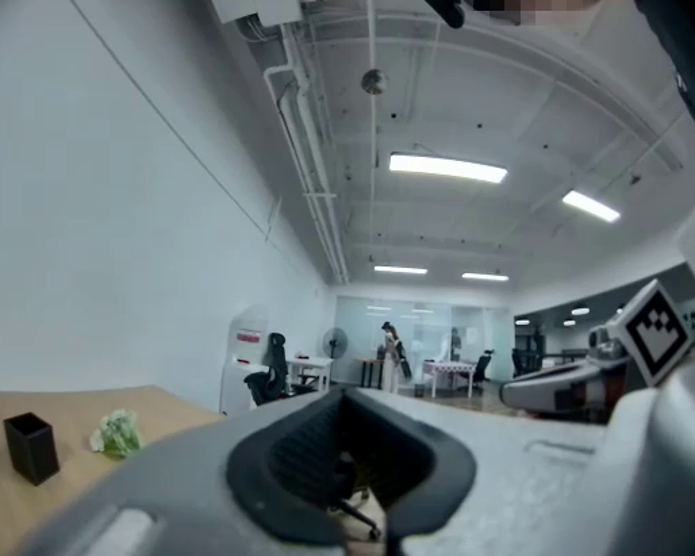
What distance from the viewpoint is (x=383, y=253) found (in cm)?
568.2

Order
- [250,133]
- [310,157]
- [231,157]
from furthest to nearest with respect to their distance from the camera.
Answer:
[310,157] > [250,133] > [231,157]

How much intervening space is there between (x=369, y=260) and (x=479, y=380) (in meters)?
4.277

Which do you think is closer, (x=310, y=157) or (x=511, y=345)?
(x=310, y=157)

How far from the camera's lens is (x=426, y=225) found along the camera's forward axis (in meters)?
4.550

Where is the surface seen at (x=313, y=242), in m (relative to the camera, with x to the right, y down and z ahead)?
(-0.703, -0.731, 4.132)

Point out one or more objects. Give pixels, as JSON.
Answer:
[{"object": "holder", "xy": [30, 447]}]

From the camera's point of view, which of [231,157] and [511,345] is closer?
[231,157]

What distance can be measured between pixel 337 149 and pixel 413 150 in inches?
44.14

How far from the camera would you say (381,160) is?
9.702 feet

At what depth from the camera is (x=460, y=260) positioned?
5.525 meters

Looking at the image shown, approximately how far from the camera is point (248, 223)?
5.901 feet

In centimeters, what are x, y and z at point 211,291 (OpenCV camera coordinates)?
(-101.9, 9.3, 134.6)

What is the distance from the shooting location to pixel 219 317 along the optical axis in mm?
1437

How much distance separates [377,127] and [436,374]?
4.971m

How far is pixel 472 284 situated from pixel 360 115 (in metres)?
5.109

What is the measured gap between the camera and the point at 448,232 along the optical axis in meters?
4.637

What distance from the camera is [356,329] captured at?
522.6 centimetres
